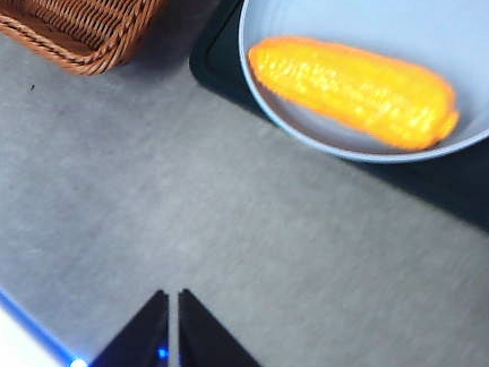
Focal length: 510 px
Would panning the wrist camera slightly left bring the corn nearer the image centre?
No

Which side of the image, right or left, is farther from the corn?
Left

